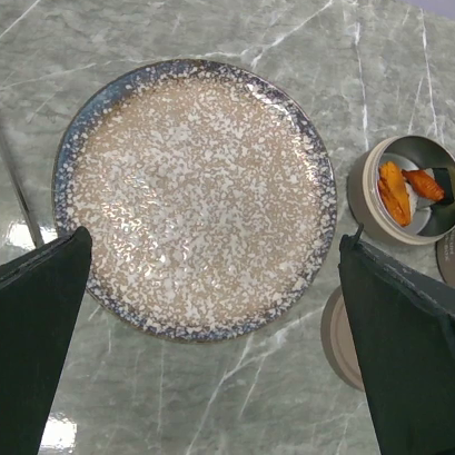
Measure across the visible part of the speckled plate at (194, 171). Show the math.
True size ≈ 27.0 cm
Edge pixels: (131, 73), (262, 325)
Size in pixels = √((262 − 131)² + (325 − 73)²) = 284 px
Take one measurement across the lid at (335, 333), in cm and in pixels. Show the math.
True size ≈ 7.9 cm
Edge pixels: (328, 300), (347, 383)
Size in pixels = √((347 − 328)² + (383 − 300)²) = 85 px
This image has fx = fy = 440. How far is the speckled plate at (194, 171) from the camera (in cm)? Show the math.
Depth = focal length × true size / size in pixels = 440 × 27.0 / 284 = 41.8 cm
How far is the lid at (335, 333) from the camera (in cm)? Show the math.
Depth = focal length × true size / size in pixels = 440 × 7.9 / 85 = 40.9 cm
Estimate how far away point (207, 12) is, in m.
0.48
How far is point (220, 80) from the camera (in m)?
0.45
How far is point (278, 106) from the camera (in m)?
0.46
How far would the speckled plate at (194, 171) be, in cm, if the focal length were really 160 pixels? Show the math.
Depth = focal length × true size / size in pixels = 160 × 27.0 / 284 = 15.2 cm
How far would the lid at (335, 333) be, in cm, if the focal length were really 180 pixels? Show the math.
Depth = focal length × true size / size in pixels = 180 × 7.9 / 85 = 16.7 cm
